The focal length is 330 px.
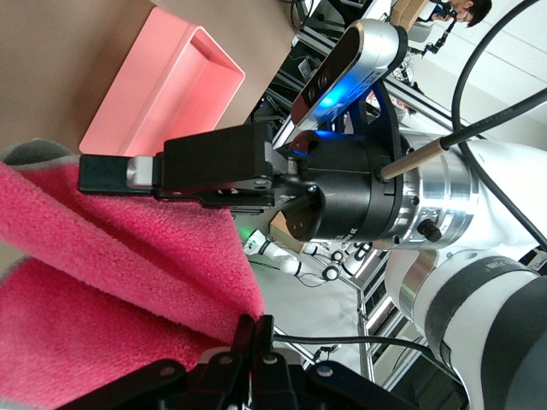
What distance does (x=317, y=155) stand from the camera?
7.69 inches

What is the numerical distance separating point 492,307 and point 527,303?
21mm

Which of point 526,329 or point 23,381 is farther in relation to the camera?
point 526,329

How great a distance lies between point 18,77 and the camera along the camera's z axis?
0.46 metres

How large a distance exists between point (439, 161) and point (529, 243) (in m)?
0.10

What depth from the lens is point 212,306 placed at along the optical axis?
0.16 meters

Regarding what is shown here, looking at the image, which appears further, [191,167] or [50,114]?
[50,114]

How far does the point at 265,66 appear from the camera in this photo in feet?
3.40

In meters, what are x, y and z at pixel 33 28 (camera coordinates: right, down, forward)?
(-0.321, -0.239, 0.437)

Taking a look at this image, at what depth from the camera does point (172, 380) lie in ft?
0.34

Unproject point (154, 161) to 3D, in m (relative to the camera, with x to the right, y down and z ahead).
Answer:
(-0.062, -0.024, 0.168)

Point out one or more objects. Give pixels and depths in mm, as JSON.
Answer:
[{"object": "cloth", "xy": [102, 282], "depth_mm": 158}]

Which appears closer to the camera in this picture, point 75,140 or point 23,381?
point 23,381

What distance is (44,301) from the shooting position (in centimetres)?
16.5

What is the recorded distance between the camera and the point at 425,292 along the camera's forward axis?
0.28m

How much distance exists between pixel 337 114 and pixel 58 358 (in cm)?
21.5

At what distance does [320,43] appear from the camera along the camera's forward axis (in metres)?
1.05

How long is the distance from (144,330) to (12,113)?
48.5cm
